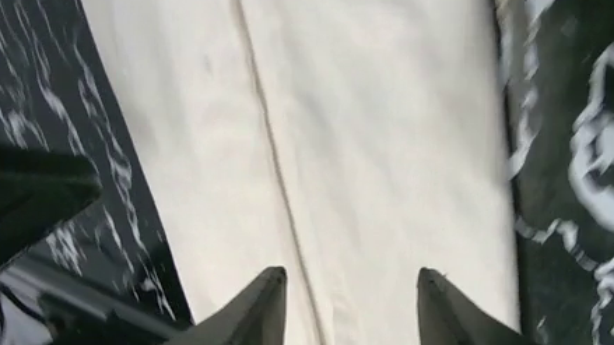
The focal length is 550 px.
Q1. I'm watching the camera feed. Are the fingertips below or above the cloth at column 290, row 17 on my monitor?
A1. Below

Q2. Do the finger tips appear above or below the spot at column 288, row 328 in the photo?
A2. Above

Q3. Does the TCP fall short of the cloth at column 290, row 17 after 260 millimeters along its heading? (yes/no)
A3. No

